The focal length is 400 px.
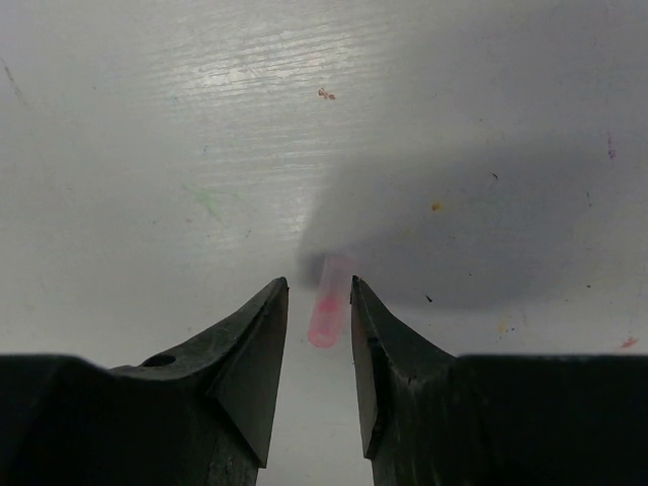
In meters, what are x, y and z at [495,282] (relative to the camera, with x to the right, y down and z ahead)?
(0.063, 0.016, 0.152)

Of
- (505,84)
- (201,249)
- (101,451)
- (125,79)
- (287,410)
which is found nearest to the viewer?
(101,451)

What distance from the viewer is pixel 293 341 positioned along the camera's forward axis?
0.18 metres

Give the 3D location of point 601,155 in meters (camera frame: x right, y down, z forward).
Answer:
(0.088, -0.028, 0.129)

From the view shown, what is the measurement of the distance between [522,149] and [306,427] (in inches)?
6.34

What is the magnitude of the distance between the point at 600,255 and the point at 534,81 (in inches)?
2.62

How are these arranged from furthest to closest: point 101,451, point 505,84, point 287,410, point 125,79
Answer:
point 287,410 > point 125,79 > point 505,84 > point 101,451

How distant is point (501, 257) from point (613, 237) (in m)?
0.04

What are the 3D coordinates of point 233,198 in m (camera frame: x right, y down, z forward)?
(-0.039, -0.017, 0.158)

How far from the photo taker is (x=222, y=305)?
17.9cm

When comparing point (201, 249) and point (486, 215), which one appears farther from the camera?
point (201, 249)

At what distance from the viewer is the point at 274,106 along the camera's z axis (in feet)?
0.46

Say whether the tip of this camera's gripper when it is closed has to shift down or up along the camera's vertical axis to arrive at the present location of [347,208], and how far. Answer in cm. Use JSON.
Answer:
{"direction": "up", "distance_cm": 3.1}

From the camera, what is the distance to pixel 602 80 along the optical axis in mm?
121

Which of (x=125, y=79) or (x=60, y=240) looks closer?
(x=125, y=79)

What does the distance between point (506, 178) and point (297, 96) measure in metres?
0.08

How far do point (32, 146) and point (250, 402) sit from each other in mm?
151

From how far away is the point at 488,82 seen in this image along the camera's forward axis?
0.415ft

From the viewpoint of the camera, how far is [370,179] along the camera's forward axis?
145mm

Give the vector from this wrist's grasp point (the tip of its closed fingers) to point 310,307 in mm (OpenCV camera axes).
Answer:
(-4, 10, 22)

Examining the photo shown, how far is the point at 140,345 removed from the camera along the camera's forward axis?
0.20m

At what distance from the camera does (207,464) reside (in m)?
0.07

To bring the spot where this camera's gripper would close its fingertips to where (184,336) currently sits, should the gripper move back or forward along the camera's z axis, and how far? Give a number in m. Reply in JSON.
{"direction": "forward", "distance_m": 0.042}

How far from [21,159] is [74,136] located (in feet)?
0.10

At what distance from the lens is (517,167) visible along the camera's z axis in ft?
0.44

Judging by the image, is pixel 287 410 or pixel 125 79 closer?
pixel 125 79

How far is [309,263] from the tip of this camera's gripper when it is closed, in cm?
1.7
